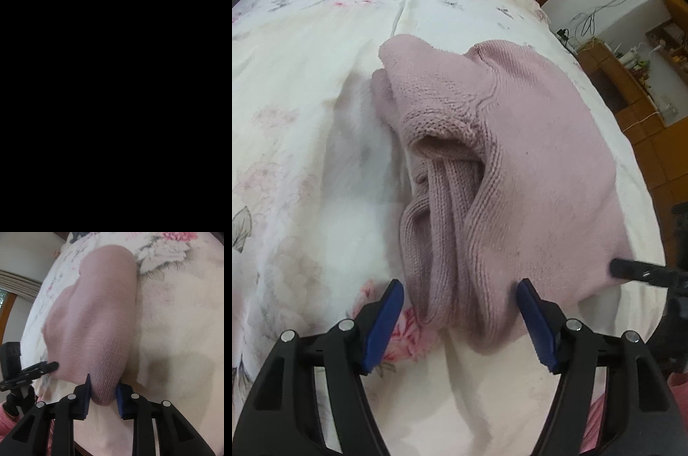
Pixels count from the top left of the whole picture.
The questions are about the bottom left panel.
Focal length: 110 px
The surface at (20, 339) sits 111.1 cm from the camera.
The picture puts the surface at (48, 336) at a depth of 19.5 cm.
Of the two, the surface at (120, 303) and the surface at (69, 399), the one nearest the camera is the surface at (69, 399).
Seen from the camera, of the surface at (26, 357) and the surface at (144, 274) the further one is the surface at (26, 357).
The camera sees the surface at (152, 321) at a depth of 14.7 cm.
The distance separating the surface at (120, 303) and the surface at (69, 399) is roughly 11.9 cm.
